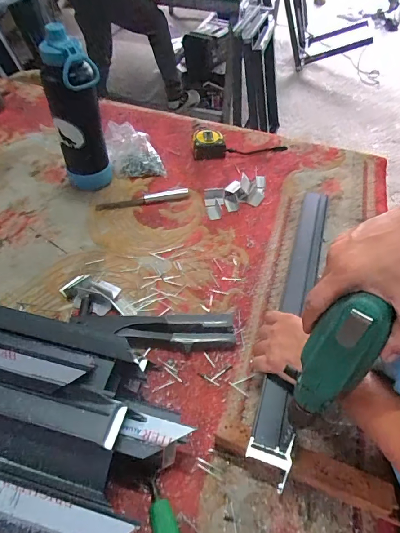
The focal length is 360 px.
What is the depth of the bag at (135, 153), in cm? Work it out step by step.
Opposite edges: (108, 122), (165, 174)
Actual span: about 17.5 cm
Span in pixels = sqrt((165 - 108)^2 + (174 - 122)^2) = 77 px
Depth = focal length * actual span / span in pixels = 360 * 17.5 / 77 = 81.8 cm
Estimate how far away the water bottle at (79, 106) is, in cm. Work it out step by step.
Opposite edges: (54, 22), (101, 188)
Actual span: about 32.7 cm
Span in pixels = sqrt((101 - 54)^2 + (188 - 22)^2) = 173 px
Depth = focal length * actual span / span in pixels = 360 * 32.7 / 173 = 68.0 cm
